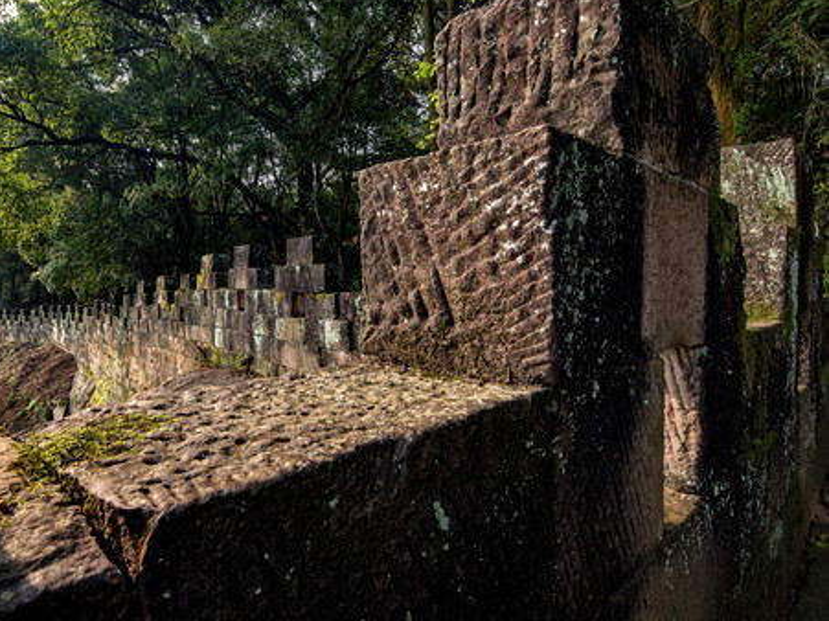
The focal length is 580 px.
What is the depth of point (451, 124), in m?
1.13
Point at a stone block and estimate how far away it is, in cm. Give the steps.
Location: (508, 259)
Opposite edges: (364, 259), (703, 270)
Apparent size = sqrt((703 - 364)^2 + (270 - 259)^2) = 339 px
Actual size ≈ 55.0 cm
Distance = focal length * actual size / apparent size = 580 * 55.0 / 339 = 94.1 cm
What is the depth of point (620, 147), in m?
0.96
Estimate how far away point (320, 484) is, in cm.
61.5
